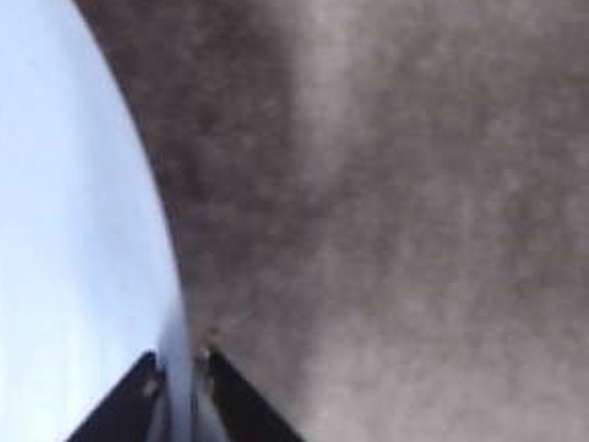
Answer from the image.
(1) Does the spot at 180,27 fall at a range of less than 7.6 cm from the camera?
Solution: No
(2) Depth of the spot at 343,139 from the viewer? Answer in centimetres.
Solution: Somewhere near 14.1 cm.
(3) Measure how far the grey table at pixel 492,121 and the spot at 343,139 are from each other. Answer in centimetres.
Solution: Estimated: 2.1 cm.
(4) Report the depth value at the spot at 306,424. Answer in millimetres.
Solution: About 150 mm.
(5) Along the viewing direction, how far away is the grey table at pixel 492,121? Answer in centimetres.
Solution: 13.7 cm from the camera.
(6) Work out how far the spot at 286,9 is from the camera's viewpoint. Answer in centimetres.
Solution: Its depth is about 14.0 cm.
